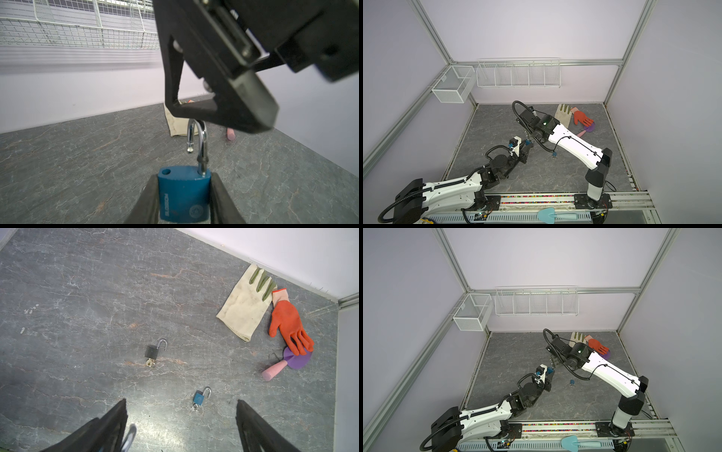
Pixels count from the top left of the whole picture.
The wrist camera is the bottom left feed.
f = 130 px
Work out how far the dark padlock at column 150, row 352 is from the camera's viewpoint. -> 34.5 cm
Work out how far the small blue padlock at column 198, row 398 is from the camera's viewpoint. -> 34.1 cm
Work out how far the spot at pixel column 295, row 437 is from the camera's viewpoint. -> 37.0 cm
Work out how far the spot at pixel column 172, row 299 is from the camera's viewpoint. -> 39.9 cm
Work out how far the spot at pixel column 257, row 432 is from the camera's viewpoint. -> 6.7 cm
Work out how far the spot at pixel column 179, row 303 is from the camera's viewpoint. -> 39.9 cm
